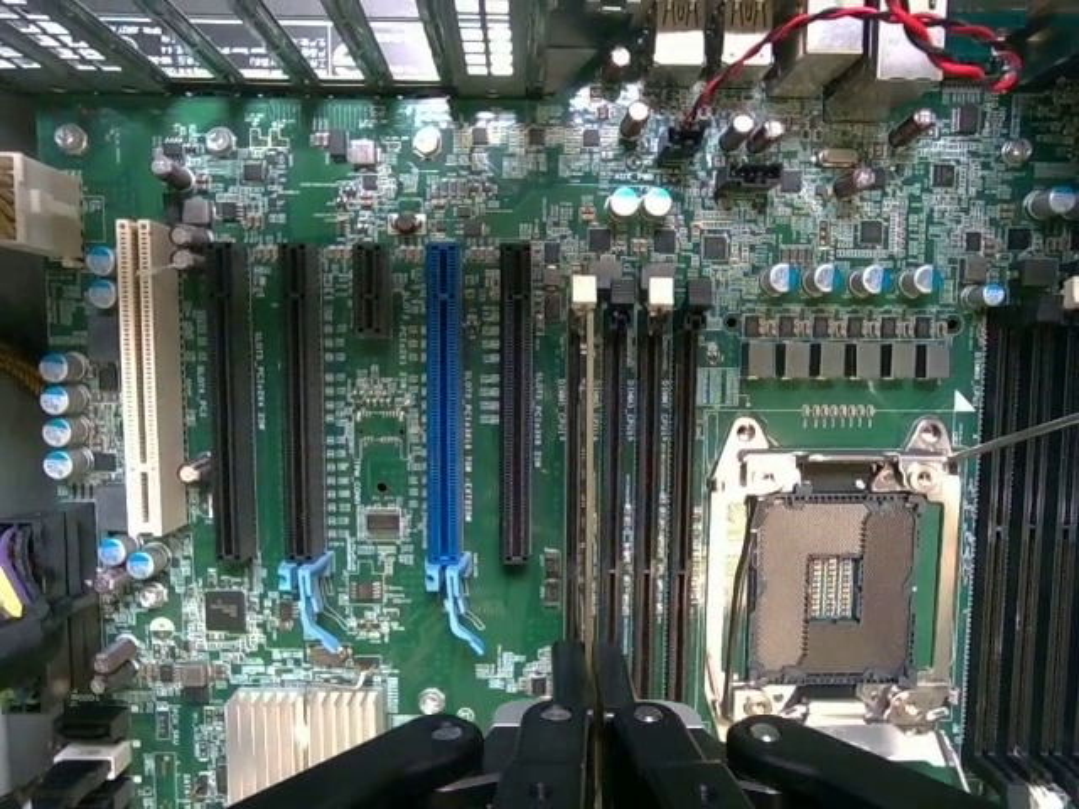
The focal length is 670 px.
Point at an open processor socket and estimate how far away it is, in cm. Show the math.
Pixel: (838, 590)
Edges: (707, 584), (954, 589)
Apparent size = sqrt((954 - 707)**2 + (589 - 584)**2) = 247 px
Actual size ~ 7.8 cm
Distance = focal length * actual size / apparent size = 670 * 7.8 / 247 = 21.2 cm
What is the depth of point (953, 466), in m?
0.198
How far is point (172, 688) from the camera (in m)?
0.201
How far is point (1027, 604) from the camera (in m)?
0.202
